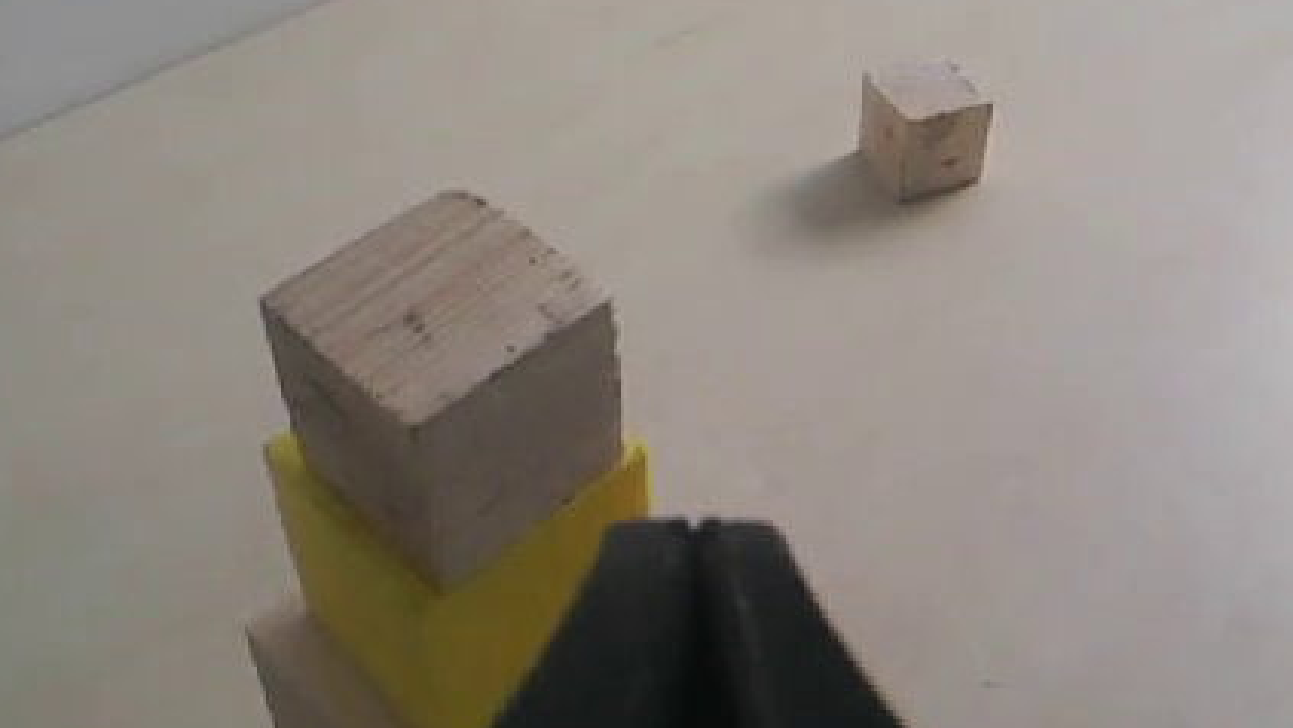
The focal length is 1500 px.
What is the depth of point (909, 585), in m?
0.47
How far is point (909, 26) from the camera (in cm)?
72.9
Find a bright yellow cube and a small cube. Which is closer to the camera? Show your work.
Bright yellow cube: pixel (447, 653), depth ~ 31.0 cm
Small cube: pixel (924, 114), depth ~ 60.5 cm
Depths: 31.0 < 60.5
Closer to the camera: bright yellow cube
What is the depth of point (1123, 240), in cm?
60.0
